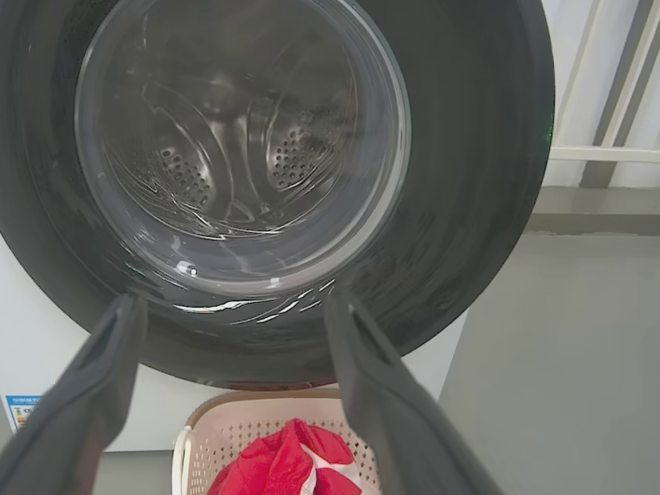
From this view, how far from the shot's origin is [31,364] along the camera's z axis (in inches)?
18.80

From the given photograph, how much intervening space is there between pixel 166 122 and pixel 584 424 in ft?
2.485

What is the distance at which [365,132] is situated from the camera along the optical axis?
17.69 inches

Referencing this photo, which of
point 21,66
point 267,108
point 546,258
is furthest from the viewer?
point 546,258

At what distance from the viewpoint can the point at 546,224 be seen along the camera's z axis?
149.6 cm

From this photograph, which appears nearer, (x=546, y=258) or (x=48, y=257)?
(x=48, y=257)

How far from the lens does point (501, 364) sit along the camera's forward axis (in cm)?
88.7

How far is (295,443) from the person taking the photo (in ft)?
1.482

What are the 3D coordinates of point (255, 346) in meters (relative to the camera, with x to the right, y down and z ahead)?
(-0.078, 0.105, 0.479)

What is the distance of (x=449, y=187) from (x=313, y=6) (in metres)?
0.201

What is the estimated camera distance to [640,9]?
1393mm

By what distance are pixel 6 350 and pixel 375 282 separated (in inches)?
16.56

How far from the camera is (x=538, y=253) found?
1337 mm

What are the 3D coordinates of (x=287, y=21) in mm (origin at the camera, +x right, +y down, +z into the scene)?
(-35, -194, 382)

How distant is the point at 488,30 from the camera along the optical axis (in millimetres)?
371

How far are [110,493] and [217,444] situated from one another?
154mm

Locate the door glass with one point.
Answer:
[244,121]

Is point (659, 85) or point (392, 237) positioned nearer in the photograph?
point (392, 237)
